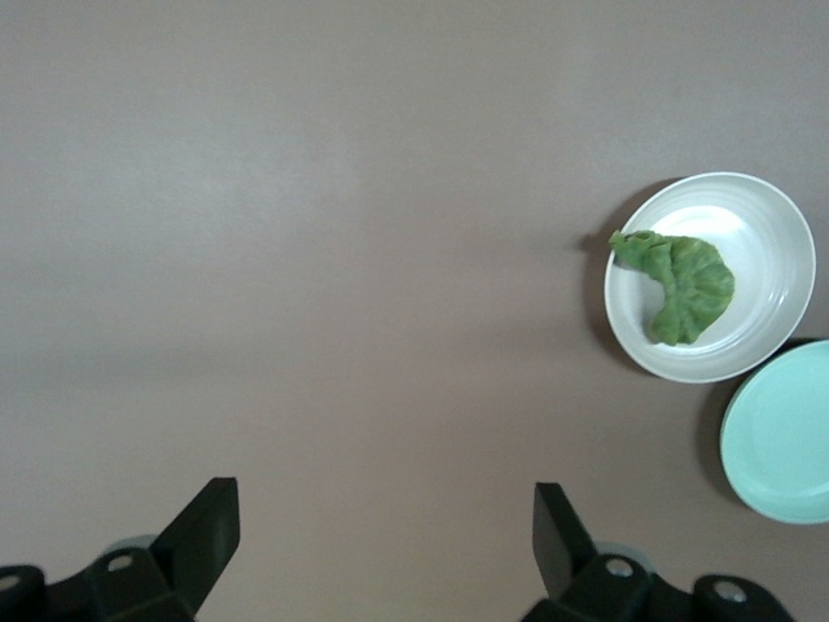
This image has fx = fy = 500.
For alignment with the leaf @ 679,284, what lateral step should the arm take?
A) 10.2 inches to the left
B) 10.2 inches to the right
B
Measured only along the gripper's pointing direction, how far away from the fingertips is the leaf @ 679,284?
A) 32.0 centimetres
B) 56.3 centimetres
A
